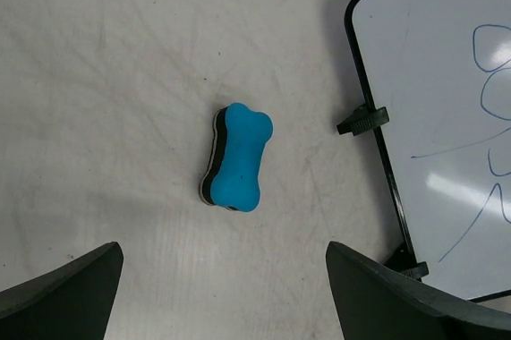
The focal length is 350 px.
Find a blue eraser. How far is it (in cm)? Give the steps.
Position in the image: (243, 130)
Opposite edges: (226, 207), (247, 108)
Size in pixels = sqrt((247 - 226)**2 + (207 - 108)**2) = 101 px
True size ~ 6.9 cm
Distance from the camera = focal length * true size / size in pixels = 350 * 6.9 / 101 = 23.9 cm
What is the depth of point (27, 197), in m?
0.193
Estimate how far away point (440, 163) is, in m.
0.296
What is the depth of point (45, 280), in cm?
9.9
